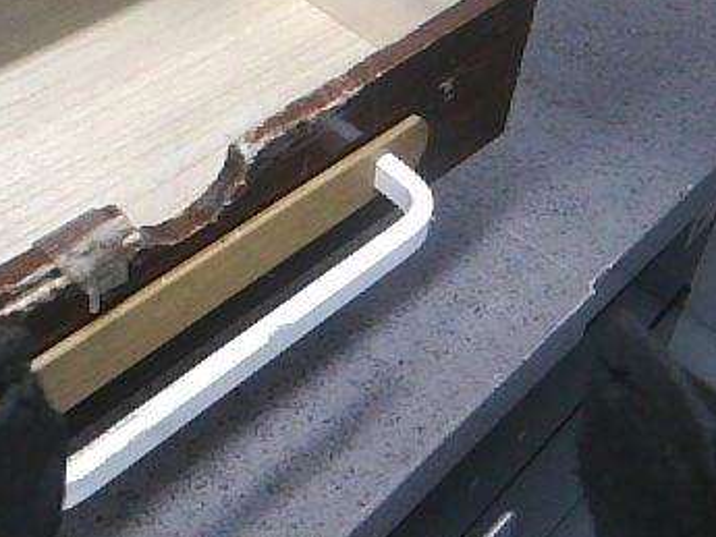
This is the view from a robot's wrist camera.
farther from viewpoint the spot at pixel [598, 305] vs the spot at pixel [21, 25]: spot at pixel [598, 305]
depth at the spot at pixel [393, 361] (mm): 469
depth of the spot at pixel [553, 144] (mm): 559
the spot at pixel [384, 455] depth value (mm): 440
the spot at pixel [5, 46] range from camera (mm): 415
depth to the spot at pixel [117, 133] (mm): 386
